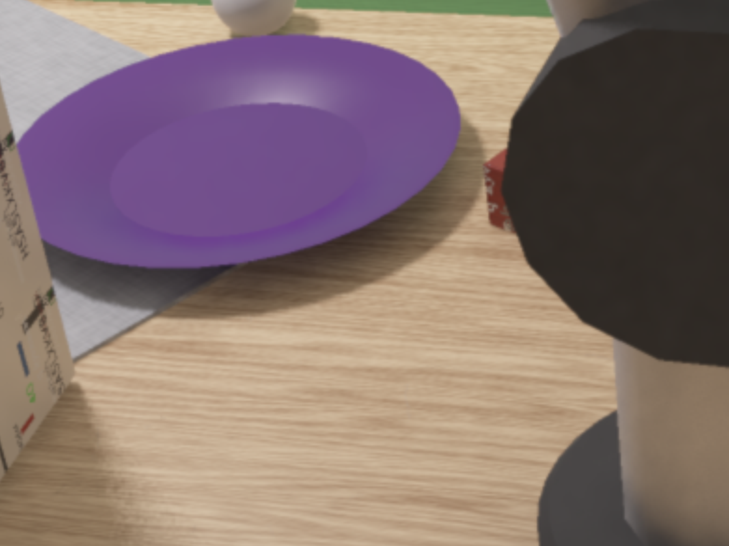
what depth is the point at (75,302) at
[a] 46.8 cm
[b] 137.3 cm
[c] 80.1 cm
c
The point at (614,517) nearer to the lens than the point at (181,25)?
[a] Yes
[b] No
a
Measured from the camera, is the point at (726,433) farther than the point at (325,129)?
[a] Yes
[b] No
b
